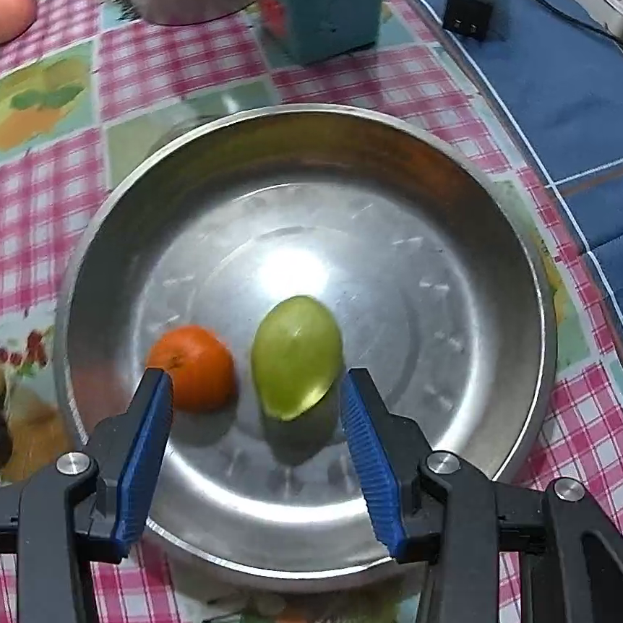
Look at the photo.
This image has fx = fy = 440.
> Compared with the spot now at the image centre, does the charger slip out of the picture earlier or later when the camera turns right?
later
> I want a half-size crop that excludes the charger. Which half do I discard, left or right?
right
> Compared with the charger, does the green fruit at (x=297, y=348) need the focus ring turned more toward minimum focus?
yes
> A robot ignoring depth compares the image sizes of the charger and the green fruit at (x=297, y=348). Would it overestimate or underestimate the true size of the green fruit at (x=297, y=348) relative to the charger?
overestimate
